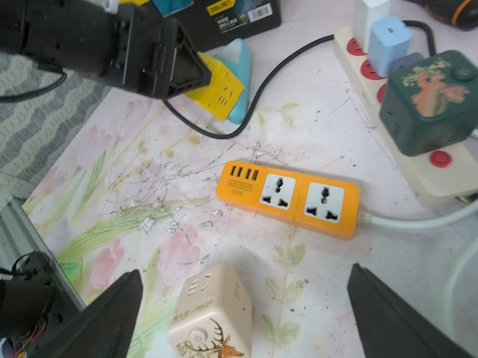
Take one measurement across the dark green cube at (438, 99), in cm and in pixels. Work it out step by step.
Physical span ~ 7.5 cm
Endpoints: (423, 58), (454, 144)
Apparent span = sqrt((454 - 423)**2 + (144 - 58)**2) = 91 px
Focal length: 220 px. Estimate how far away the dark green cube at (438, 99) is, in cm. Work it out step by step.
Distance from the camera = focal length * physical span / apparent span = 220 * 7.5 / 91 = 18.1 cm
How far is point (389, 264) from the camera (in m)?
0.208
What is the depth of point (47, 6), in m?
0.156
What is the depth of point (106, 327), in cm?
7.4
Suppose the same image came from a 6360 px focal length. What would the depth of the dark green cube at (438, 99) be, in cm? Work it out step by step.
Distance from the camera = focal length * physical span / apparent span = 6360 * 7.5 / 91 = 524.2 cm
